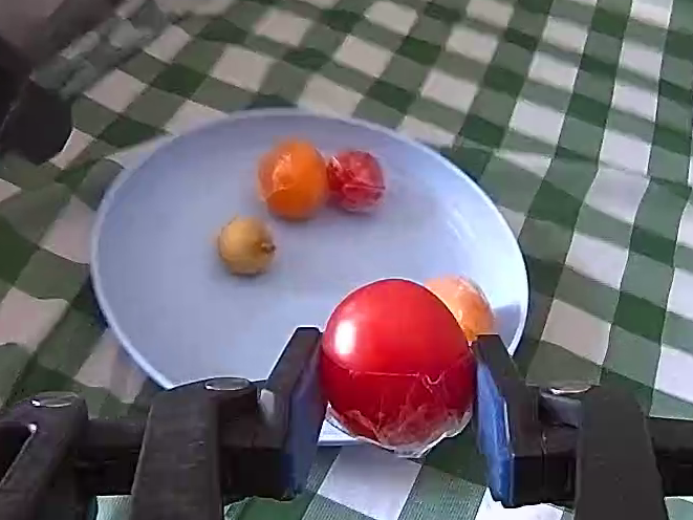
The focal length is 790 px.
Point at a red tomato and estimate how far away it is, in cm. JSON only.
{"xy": [397, 372], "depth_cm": 12.9}
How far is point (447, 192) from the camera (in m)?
0.41
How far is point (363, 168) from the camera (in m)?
0.40
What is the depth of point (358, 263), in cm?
37.6
